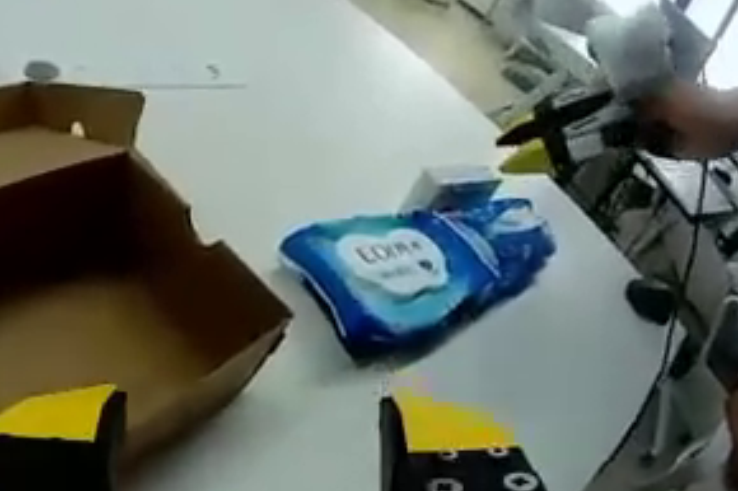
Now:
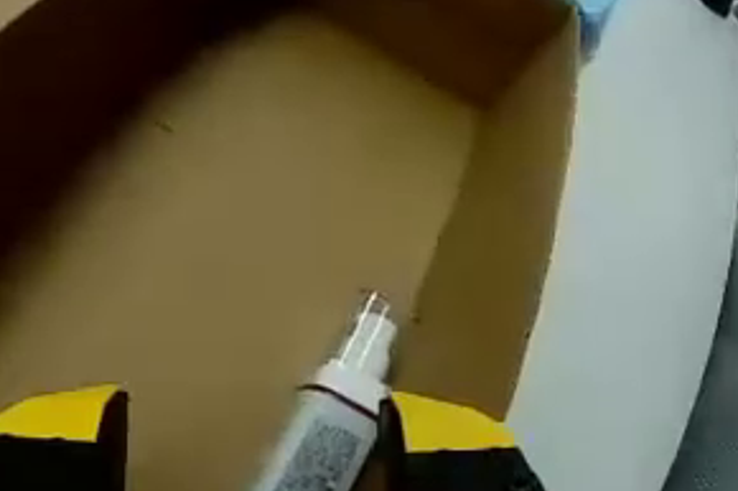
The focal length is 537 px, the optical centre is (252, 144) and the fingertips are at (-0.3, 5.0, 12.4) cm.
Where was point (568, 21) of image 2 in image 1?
[279, 325]
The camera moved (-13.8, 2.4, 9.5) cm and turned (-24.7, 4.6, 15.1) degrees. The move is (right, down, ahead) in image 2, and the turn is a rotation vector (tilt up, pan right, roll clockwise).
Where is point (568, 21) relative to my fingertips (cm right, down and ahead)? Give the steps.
In image 1: (279, 325)
Lens distortion: too large to triangulate
Depth ≈ 20.0 cm
Right of the camera ≈ 13.7 cm
Down from the camera ≈ -5.4 cm
Offset = (right, down, depth) − fingertips = (13.7, -5.4, 20.0) − (-0.3, 5.0, 12.4) = (14.0, -10.4, 7.6) cm
If I closed now, would that point be between the fingertips? no
